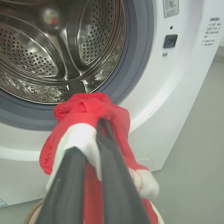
(1) Looking at this photo, is the spot at x=184, y=81 or the spot at x=184, y=104 farther from where the picture was taken? Return JSON.
Solution: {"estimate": "spot at x=184, y=104"}
(2) I'd like the distance from the camera to the spot at x=137, y=115. (Unit: centimetres) Return JSON.
Solution: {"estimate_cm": 37.1}
(3) How far is the spot at x=137, y=115 away from the spot at x=184, y=81 (centimetres)? Return JSON.
Solution: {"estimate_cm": 12.1}
(4) From the camera, how far is the spot at x=217, y=72 (centimetres)? Return JSON.
Solution: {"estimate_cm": 127.3}
(5) Is it the spot at x=70, y=78 or the spot at x=18, y=133 that's closer to the camera? Return JSON.
Solution: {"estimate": "spot at x=18, y=133"}
(6) what is distance of the spot at x=158, y=133 to the camera
(Unit: centimetres) Return JSON.
Solution: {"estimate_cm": 42.1}
